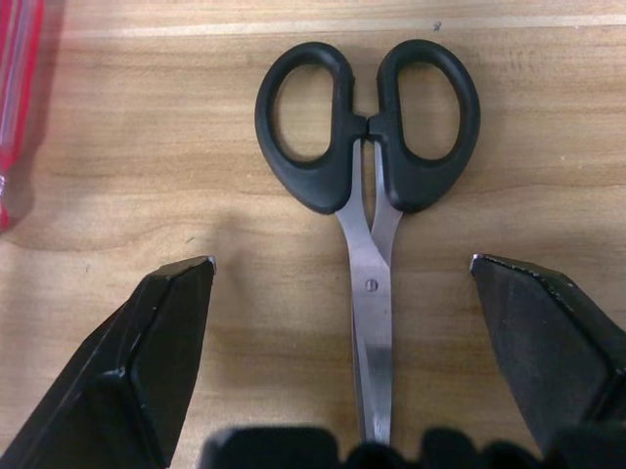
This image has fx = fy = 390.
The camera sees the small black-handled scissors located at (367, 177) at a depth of 0.113 m.
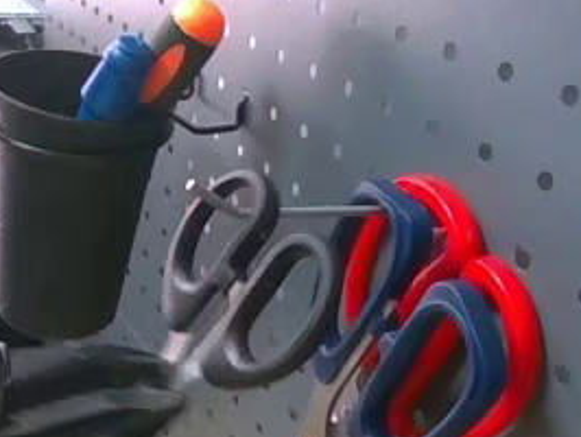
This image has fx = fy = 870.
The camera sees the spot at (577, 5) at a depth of 0.256 m.
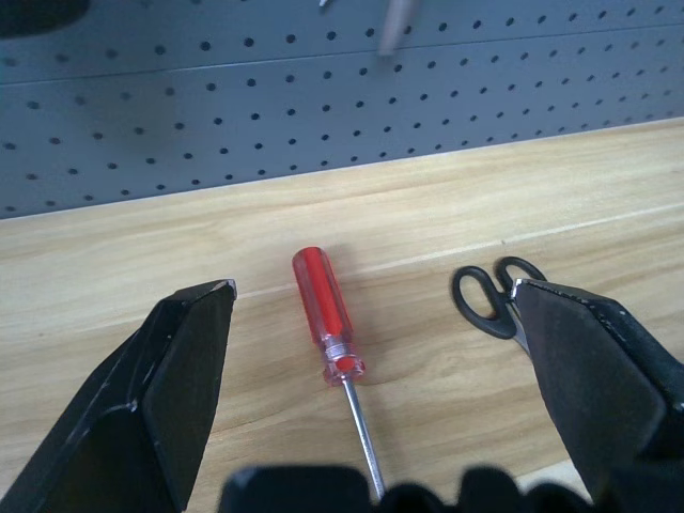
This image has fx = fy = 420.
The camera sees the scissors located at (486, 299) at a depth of 0.268 m.
